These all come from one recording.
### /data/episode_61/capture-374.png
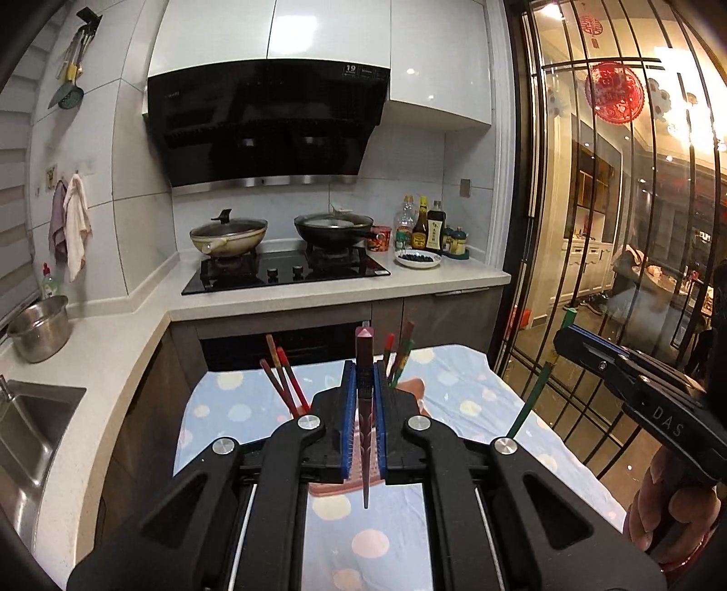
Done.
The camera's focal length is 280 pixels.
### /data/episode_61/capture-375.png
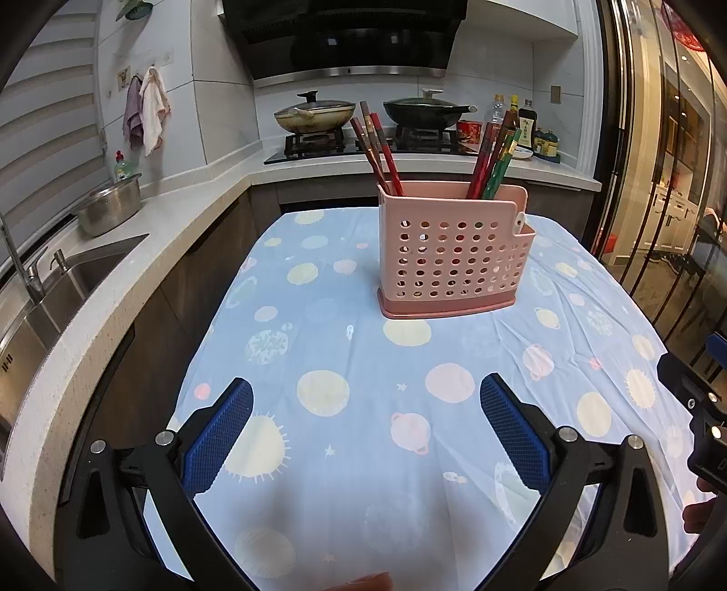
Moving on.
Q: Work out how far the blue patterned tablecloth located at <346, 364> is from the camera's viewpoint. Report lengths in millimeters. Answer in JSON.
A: {"answer_mm": 277}
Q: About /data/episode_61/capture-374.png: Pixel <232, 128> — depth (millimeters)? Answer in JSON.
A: {"answer_mm": 826}
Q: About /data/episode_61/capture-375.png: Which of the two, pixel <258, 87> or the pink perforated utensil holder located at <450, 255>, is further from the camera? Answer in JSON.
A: {"answer": "pixel <258, 87>"}
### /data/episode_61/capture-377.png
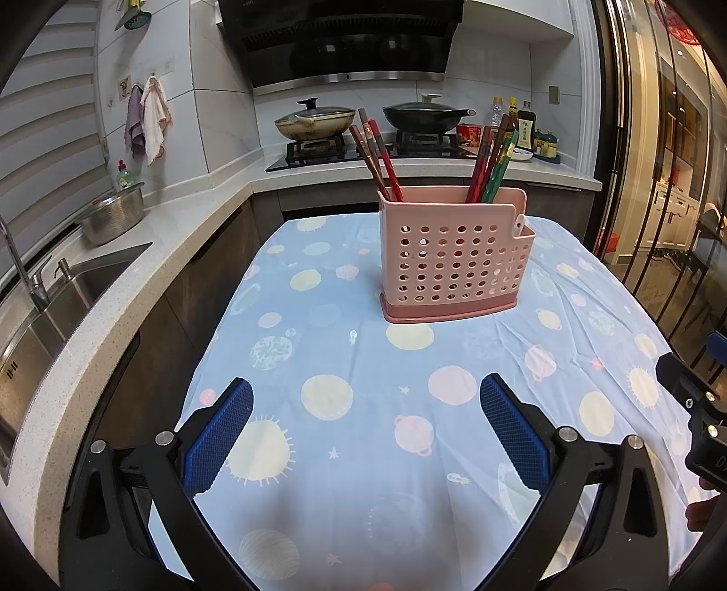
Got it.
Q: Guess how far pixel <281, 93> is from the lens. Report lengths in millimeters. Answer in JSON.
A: {"answer_mm": 1046}
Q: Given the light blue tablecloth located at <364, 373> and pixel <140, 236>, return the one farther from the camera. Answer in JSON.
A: {"answer": "pixel <140, 236>"}
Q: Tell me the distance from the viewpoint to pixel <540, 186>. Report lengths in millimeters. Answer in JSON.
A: {"answer_mm": 802}
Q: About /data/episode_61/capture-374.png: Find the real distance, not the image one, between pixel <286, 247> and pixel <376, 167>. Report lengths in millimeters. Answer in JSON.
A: {"answer_mm": 613}
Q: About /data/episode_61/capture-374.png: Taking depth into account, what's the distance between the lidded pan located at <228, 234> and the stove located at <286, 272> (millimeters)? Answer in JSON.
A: {"answer_mm": 261}
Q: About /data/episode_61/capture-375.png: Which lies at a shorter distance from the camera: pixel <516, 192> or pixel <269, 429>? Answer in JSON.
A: {"answer": "pixel <269, 429>"}
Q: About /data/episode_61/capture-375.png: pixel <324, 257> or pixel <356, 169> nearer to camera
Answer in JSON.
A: {"answer": "pixel <324, 257>"}
